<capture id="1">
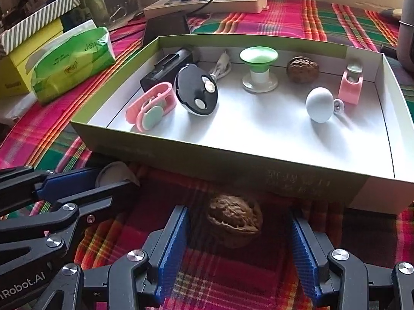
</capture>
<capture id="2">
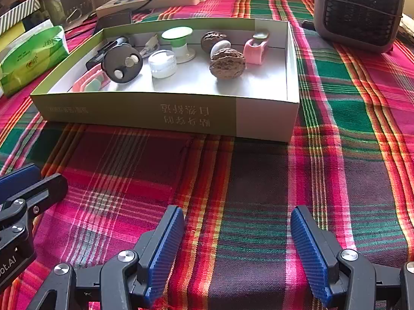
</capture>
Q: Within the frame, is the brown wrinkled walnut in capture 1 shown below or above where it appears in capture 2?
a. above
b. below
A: b. below
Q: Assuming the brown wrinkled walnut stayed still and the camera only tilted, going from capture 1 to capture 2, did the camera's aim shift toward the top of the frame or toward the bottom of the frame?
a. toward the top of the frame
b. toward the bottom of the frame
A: b. toward the bottom of the frame
